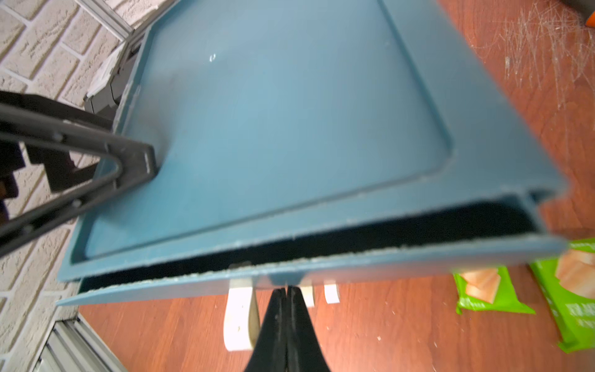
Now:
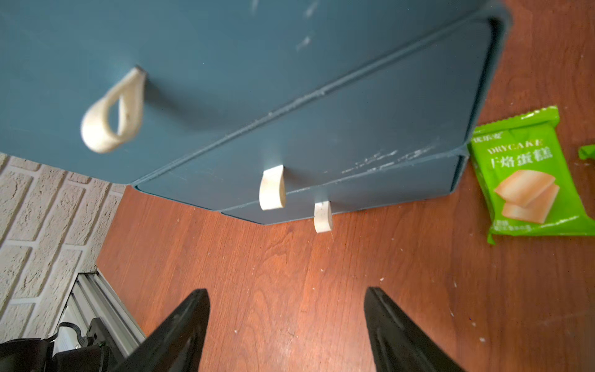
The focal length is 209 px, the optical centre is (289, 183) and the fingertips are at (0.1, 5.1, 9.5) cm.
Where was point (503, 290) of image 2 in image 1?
[469, 350]
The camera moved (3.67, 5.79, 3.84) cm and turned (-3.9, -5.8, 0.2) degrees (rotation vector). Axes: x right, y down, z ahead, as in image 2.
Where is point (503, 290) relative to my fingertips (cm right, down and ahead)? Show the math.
Match in image 1: (469, 350)
Lens distortion: small, but non-square pixels can throw off triangulation
Estimated depth: about 13.2 cm
Right of the camera: about 13.6 cm
Down from the camera: about 6.3 cm
From the fingertips = (right, down, depth) - fingertips = (13.6, 6.3, 13.2) - (0.1, 5.1, 9.5) = (13.5, 1.2, 3.7) cm
Between the fingers? no
